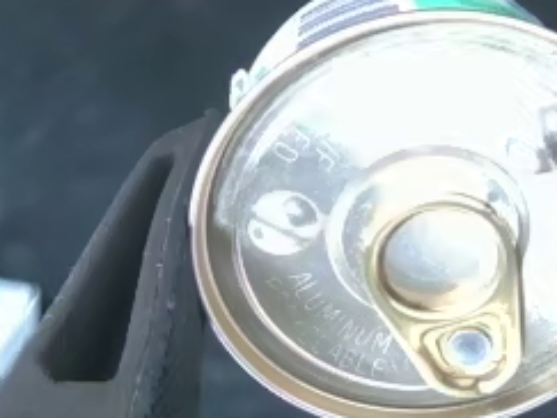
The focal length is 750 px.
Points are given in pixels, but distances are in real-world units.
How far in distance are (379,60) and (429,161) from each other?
16 millimetres

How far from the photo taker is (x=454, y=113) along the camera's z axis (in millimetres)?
101

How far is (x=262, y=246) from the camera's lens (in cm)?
11.3

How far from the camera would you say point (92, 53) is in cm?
18.2

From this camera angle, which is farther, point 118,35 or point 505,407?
point 118,35

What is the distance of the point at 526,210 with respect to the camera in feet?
0.34

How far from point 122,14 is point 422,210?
0.338ft

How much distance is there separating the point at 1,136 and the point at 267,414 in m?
0.10

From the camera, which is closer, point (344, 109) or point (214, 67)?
point (344, 109)

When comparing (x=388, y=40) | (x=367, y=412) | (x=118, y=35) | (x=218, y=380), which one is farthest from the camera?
(x=218, y=380)

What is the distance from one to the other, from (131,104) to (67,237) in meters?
0.04

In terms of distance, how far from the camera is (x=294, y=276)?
0.11 m

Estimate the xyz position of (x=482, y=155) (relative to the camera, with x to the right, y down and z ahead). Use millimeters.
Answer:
(29, -8, 103)

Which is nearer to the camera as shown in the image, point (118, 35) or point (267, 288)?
point (267, 288)

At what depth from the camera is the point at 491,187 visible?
0.339ft

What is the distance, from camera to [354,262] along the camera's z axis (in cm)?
11.0

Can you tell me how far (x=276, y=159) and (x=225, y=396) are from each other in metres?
0.13

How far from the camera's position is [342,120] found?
0.10 meters

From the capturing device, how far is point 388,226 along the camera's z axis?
0.343 ft

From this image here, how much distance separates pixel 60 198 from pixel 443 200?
123 mm

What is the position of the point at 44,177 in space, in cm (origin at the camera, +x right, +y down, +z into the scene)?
(-5.8, -0.8, 19.6)

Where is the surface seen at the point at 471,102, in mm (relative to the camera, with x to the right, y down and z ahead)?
(27, -15, 101)

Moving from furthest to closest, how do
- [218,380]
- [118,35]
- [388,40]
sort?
[218,380] → [118,35] → [388,40]
